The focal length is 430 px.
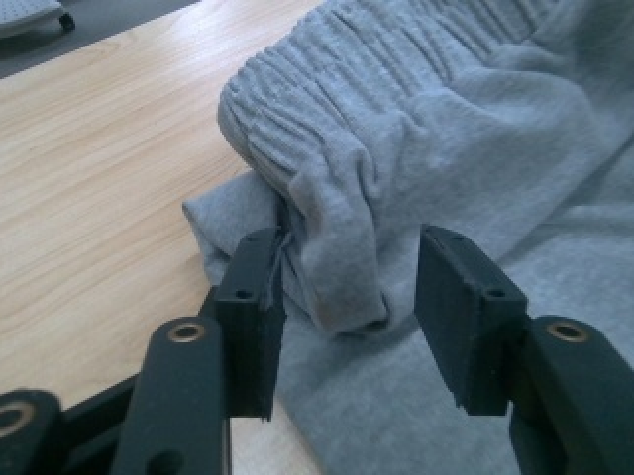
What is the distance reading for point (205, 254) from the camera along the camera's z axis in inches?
6.60

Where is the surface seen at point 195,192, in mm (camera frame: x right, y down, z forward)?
(-58, -21, 202)

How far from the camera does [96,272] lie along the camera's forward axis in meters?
0.177

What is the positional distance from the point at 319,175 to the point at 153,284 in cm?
10.2

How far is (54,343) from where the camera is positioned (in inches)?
6.22

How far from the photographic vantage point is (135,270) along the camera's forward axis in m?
0.177

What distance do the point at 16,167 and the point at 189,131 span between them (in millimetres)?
91

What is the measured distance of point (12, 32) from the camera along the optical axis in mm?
1455

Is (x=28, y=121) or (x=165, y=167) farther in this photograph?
(x=28, y=121)

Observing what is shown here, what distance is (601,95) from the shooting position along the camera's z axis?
163 millimetres

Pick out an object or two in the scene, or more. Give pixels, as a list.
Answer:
- waistband (298, 115)

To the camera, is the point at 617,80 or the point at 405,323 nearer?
the point at 405,323

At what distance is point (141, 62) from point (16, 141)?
9.2 centimetres

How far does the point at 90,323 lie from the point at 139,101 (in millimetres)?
145

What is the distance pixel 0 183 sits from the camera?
214mm

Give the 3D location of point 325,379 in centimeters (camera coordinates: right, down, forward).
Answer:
(0.3, 4.3, 13.2)

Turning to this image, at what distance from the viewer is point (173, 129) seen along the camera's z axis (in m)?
0.232

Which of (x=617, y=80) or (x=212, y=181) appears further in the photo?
(x=212, y=181)
